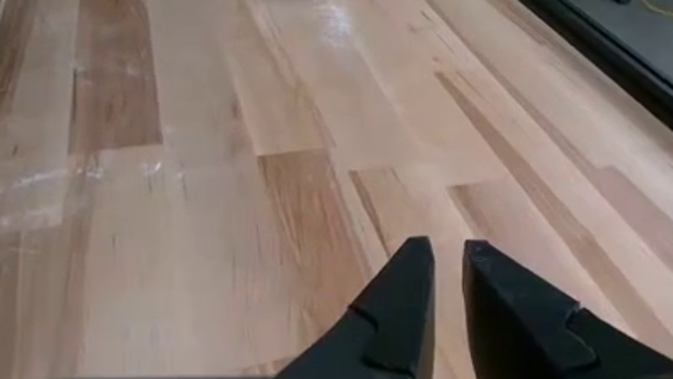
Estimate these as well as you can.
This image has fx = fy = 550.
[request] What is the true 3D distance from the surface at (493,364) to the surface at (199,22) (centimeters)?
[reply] 37.3
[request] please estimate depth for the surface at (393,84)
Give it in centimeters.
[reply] 36.4
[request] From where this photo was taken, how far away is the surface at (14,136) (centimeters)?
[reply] 29.5
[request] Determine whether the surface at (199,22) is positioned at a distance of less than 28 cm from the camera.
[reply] No
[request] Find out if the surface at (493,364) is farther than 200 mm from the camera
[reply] No
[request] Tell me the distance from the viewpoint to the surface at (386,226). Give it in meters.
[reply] 0.268
